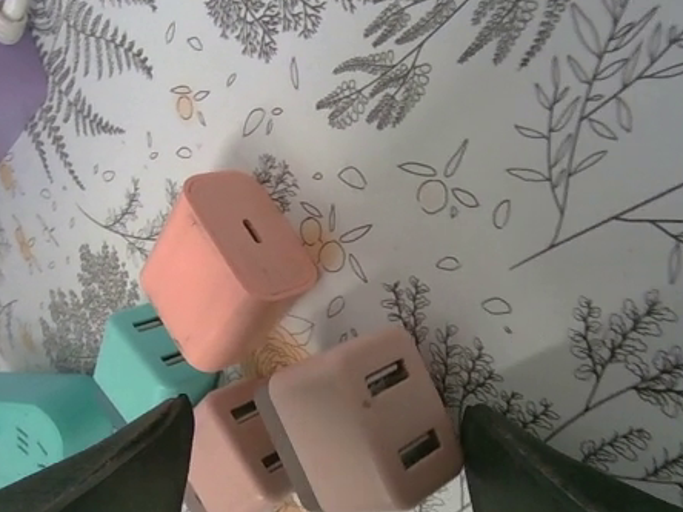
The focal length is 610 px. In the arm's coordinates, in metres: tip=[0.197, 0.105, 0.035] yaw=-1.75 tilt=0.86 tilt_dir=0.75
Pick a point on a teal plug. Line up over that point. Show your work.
Teal plug: pixel (140, 371)
Going straight down, the gripper lands at: (326, 415)
Gap right in the picture: about -0.085 m
Gap up in the picture: about -0.015 m (measured in the arm's xy plane; from this camera angle, the point appears above the landing spot)
Picture right, in the arm's axes = (cos(yaw), sin(yaw)) = (cos(-1.75), sin(-1.75)) = (-0.178, -0.984)
Picture up, in the arm's axes = (-sin(yaw), cos(yaw)) = (0.984, -0.178)
Move = gap right * picture right + gap up * picture up = -0.085 * (-0.178, -0.984) + (-0.015) * (0.984, -0.178) = (0.000, 0.086) m
Target = tip + move = (0.197, 0.105) + (0.000, 0.086) = (0.197, 0.191) m
Length of the move = sqrt(0.000^2 + 0.086^2) = 0.086 m
Lined up before the move (within 0.02 m)? 0.086 >= 0.02, so no
